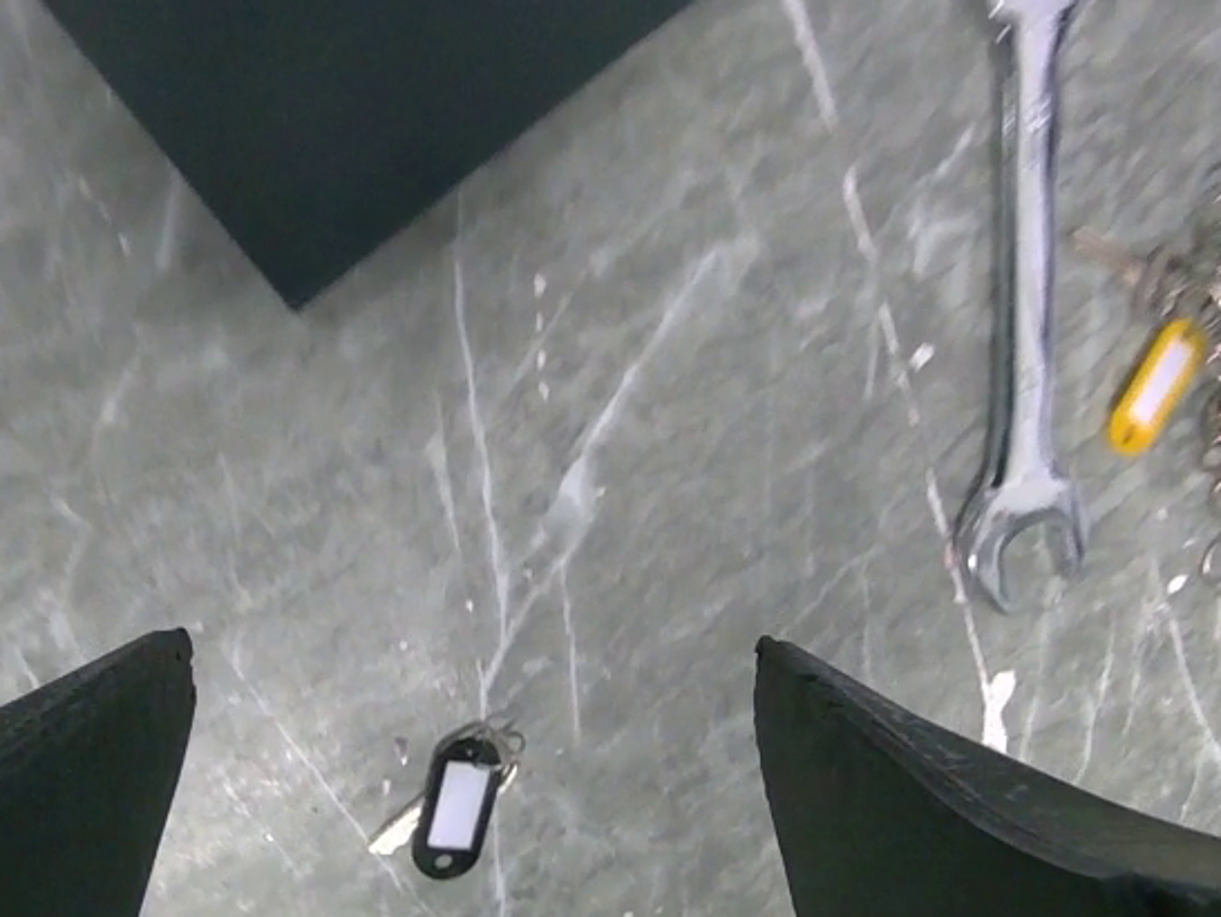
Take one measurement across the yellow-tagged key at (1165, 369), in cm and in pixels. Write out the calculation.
Actual size ≈ 5.1 cm
Edge pixels: (1116, 450), (1195, 322)
Apparent size = √((1195 − 1116)² + (450 − 322)²) = 150 px
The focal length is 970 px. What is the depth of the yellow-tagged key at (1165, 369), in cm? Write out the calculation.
Distance = focal length × actual size ÷ apparent size = 970 × 5.1 ÷ 150 = 33.0 cm
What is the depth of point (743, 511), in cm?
30.5
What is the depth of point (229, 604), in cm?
27.5
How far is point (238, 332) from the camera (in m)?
0.259
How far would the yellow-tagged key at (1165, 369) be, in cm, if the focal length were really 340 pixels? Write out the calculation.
Distance = focal length × actual size ÷ apparent size = 340 × 5.1 ÷ 150 = 11.6 cm
